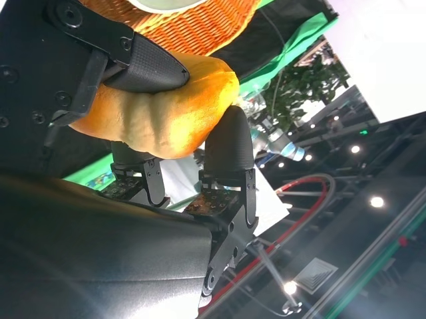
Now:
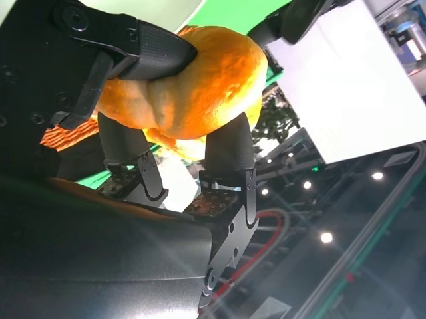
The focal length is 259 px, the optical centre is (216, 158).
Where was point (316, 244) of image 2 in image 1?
[365, 209]
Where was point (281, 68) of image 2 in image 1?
[336, 14]
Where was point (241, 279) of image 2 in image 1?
[286, 242]
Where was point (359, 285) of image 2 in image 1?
[414, 249]
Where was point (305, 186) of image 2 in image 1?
[353, 150]
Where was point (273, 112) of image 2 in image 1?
[318, 72]
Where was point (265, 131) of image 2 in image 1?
[310, 93]
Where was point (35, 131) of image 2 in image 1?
on the gripper
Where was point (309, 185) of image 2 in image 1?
[358, 149]
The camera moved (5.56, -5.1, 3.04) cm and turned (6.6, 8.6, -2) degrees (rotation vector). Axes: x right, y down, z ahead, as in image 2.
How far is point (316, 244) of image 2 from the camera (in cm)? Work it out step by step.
Same point in image 1: (365, 209)
Lens distortion: small
Without the rotation = (365, 209) rotated by (-6.6, -8.6, 2) degrees = (318, 240)
Parallax in y = 240 − 244 = -4 px, too small to triangulate
Depth by eye ≈ 367.3 cm
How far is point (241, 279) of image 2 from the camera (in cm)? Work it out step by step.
Same point in image 1: (286, 242)
Lens distortion: small
Without the rotation = (286, 242) rotated by (-6.6, -8.6, 2) degrees = (244, 275)
Parallax in y = 275 − 279 = -4 px, too small to triangulate
Depth by eye ≈ 407.5 cm
